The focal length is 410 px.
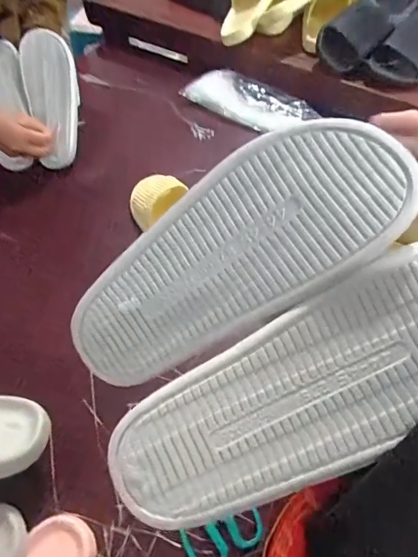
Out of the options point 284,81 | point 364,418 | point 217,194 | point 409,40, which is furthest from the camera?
point 284,81

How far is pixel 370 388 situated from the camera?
0.269 meters

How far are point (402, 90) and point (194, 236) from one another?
2.294 ft

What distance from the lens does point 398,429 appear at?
0.263 metres

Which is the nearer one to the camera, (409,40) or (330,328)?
(330,328)

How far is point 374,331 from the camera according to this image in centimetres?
27.1

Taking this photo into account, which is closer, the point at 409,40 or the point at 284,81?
the point at 409,40

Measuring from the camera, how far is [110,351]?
0.325 m

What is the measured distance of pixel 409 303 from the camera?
0.887 feet

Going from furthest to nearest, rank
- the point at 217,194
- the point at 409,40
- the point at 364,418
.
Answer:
1. the point at 409,40
2. the point at 217,194
3. the point at 364,418

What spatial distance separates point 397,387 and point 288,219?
13.2cm

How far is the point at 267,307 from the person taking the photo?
0.945 ft

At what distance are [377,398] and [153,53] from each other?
1098 millimetres

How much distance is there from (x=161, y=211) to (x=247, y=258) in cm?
39.0

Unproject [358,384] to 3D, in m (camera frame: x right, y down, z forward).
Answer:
(0.100, 0.070, 0.270)

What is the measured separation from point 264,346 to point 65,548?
0.342 meters

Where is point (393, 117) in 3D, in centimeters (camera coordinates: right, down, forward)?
(25.8, -22.5, 56.8)

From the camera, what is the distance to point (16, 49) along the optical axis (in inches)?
32.42

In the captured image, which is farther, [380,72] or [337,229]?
[380,72]

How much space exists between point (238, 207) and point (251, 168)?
0.029 metres

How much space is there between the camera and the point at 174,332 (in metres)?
0.313

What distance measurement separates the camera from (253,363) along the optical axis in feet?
0.919

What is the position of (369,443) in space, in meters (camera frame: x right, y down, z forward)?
(0.105, 0.107, 0.264)
